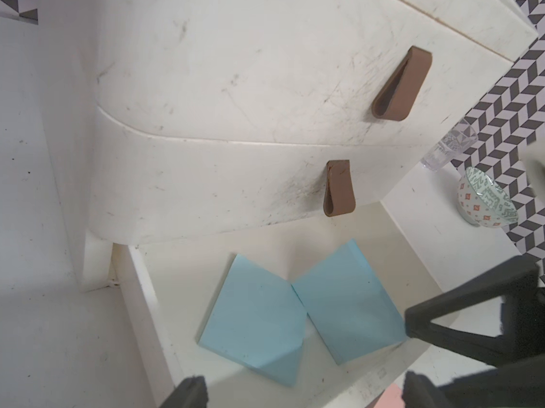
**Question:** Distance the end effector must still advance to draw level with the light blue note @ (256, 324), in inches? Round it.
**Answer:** 5 in

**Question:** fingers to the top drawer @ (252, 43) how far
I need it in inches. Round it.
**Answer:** 4 in

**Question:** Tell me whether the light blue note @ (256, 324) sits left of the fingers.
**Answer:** yes

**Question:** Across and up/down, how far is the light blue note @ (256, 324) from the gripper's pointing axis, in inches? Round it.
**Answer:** left: 1 in / down: 5 in

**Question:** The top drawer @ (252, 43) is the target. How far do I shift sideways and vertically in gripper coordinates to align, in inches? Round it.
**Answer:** left: 1 in / up: 3 in

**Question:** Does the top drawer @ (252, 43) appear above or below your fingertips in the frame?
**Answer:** above

